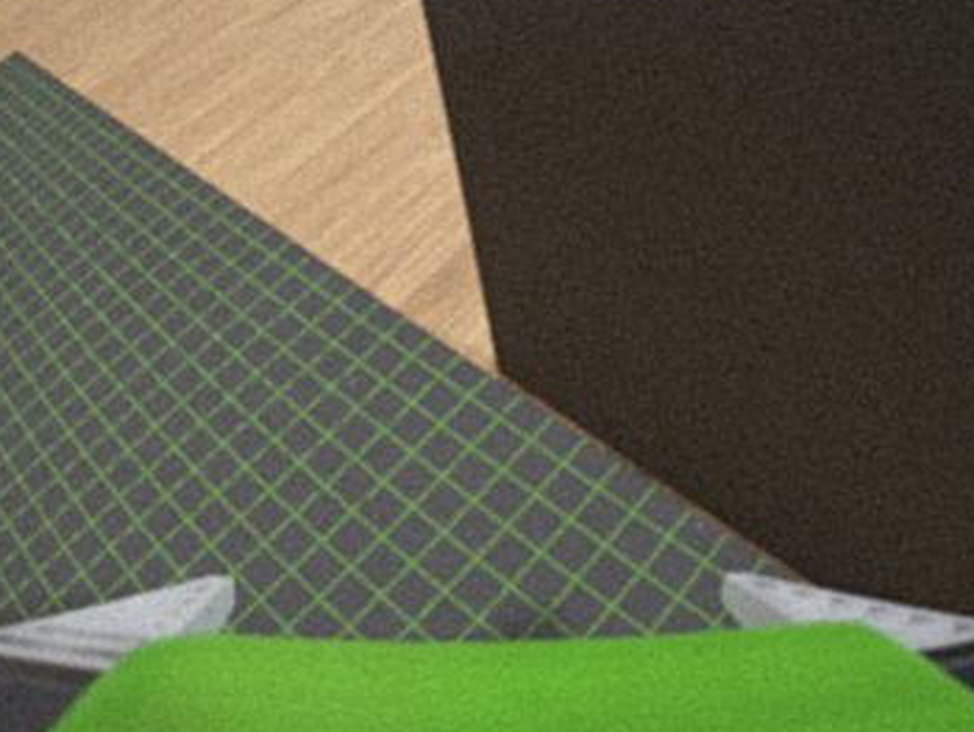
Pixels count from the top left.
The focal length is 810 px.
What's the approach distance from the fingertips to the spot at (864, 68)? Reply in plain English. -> 27.4 centimetres in the pointing direction.
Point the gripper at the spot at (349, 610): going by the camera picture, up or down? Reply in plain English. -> In the picture, down.
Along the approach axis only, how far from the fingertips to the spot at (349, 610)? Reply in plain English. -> Close to 5.3 centimetres.
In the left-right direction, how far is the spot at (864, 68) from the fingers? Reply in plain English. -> 24.6 centimetres to the right, approximately.
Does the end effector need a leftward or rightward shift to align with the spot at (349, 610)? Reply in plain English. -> Confirmed: left.
